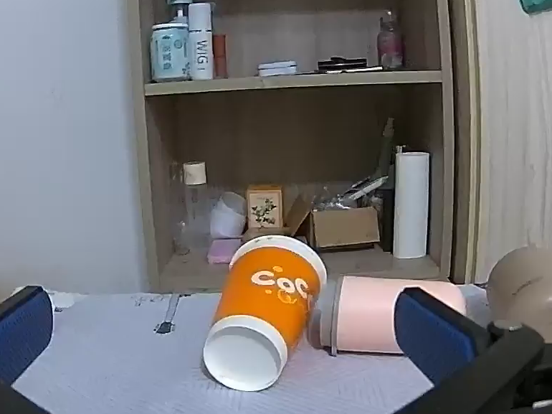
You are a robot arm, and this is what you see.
Before I do anything, I need to know how wide the orange paper cup at [265, 309] is. [metres] A rough figure will do. 0.07 m
Compare the depth of the taupe cup at [538, 298] and the white-clothed table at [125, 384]. Which is farther? the white-clothed table
Range to the pink cup at [362, 313]? [metres] A rough figure will do. 0.40 m
Estimate the distance from the camera to the orange paper cup at [265, 309]. [metres] A rough figure will do. 0.38 m
